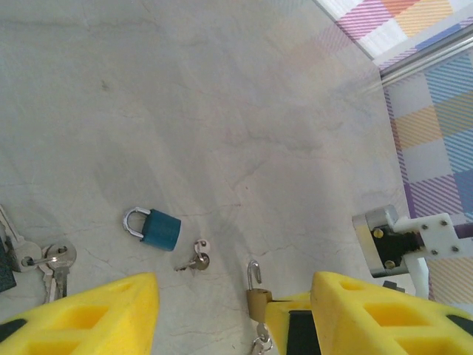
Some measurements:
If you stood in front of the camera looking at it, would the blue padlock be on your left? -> no
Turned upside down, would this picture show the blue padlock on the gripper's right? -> yes
